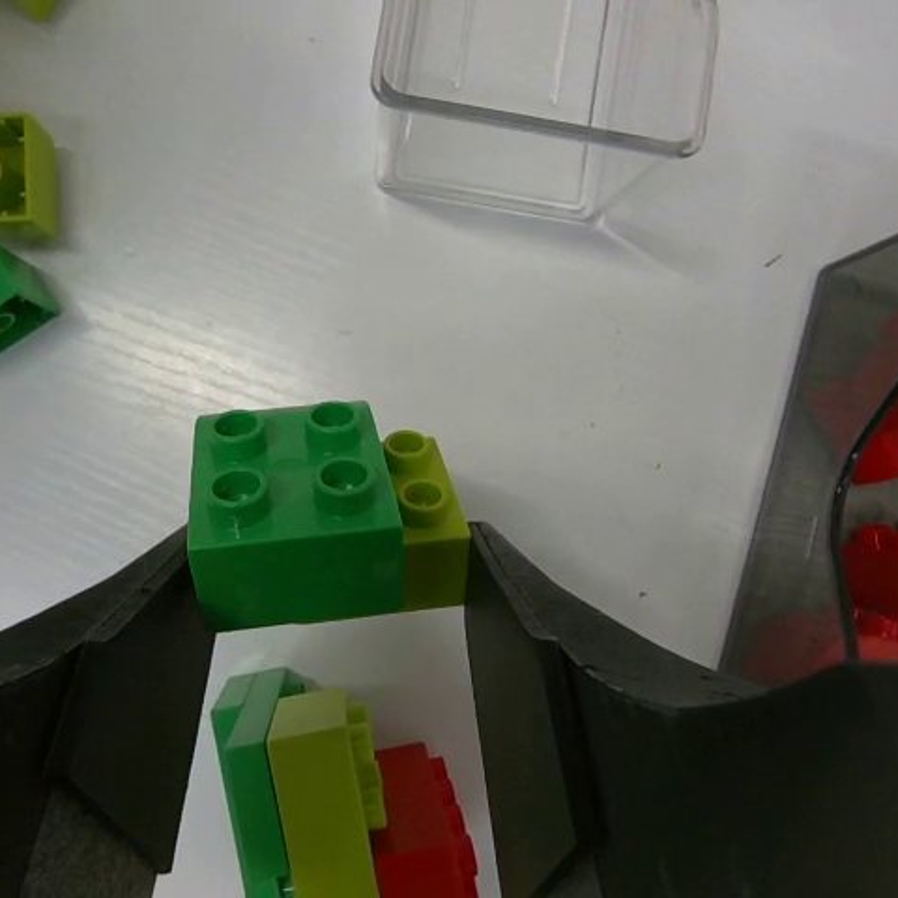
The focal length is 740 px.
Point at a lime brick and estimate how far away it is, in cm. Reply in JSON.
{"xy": [431, 509], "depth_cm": 13.2}
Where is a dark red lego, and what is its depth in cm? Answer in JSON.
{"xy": [421, 850], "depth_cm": 17.0}
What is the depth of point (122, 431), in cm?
23.0
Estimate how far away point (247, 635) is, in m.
0.230
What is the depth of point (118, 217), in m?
0.232
